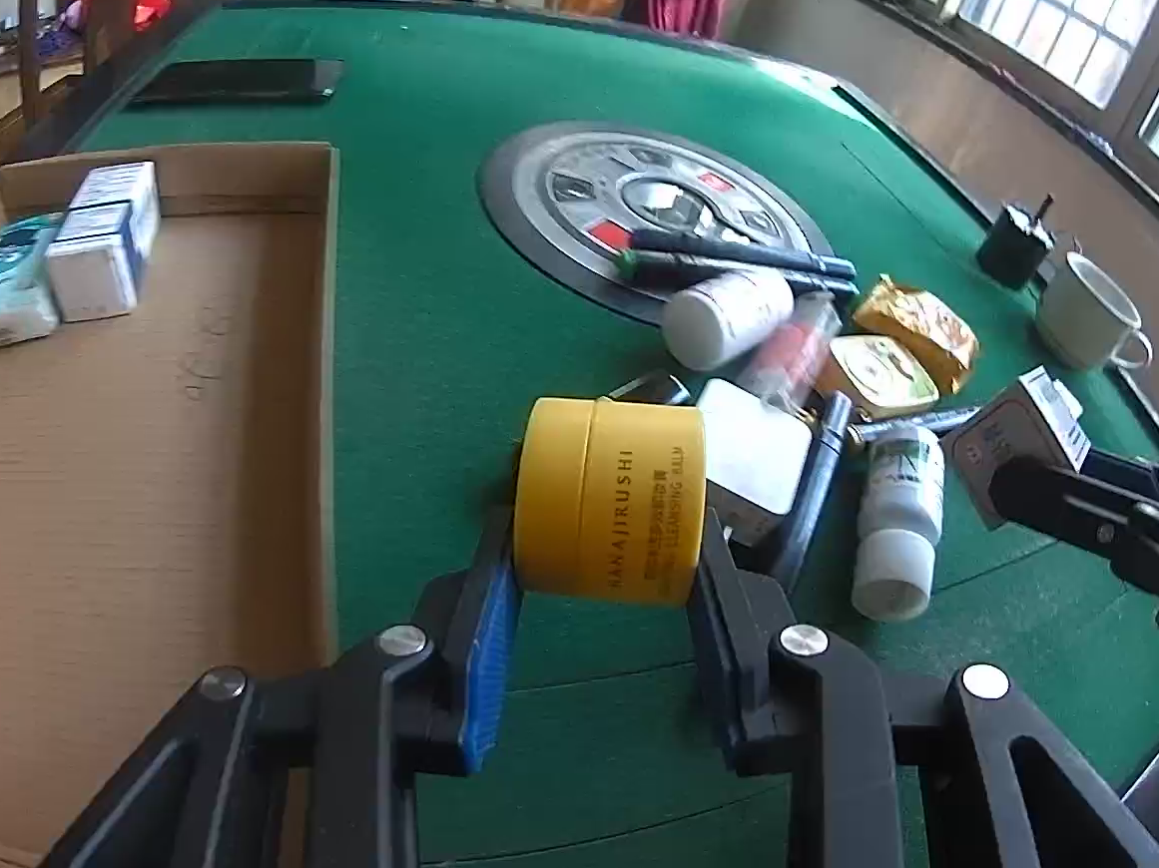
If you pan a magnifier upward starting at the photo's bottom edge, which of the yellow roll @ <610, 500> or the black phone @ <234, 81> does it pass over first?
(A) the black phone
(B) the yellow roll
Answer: B
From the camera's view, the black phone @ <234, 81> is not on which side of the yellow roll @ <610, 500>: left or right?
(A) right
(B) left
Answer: A
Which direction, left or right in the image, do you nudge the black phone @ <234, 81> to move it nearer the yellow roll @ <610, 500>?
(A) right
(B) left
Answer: A
